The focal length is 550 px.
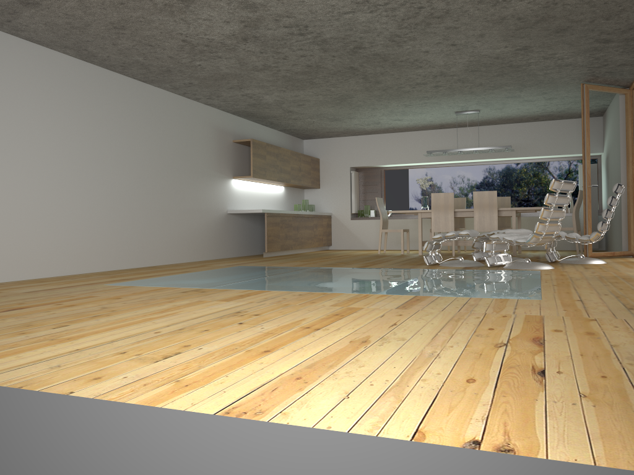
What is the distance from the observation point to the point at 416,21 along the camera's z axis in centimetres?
525

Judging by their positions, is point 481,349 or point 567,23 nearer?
point 481,349

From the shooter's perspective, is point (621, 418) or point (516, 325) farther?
point (516, 325)

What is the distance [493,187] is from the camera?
1115cm

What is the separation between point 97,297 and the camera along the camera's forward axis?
13.3 ft

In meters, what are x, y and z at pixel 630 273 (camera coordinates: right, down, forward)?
(3.05, 0.51, 5.34)

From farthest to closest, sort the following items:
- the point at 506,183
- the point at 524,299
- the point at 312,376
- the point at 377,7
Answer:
the point at 506,183
the point at 377,7
the point at 524,299
the point at 312,376

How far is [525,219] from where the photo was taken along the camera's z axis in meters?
10.5

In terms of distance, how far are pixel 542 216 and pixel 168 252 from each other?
4.88 meters

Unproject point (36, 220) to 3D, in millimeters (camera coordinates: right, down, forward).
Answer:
(-2911, -6, 5690)

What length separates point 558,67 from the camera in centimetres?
683

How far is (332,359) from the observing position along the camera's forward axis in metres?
2.05

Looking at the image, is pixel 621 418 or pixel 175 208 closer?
pixel 621 418

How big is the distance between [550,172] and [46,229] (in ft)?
29.5

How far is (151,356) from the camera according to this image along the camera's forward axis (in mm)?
2132

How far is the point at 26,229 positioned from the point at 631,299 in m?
5.40

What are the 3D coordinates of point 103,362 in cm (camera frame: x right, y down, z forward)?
(-79, 53, 204)

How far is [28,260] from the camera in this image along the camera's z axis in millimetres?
5589

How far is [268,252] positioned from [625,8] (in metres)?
6.17

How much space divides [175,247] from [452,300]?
516 centimetres

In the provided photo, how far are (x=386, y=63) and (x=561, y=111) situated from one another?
14.7 ft

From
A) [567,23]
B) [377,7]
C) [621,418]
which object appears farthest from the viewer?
[567,23]

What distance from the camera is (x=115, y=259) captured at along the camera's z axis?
22.1ft
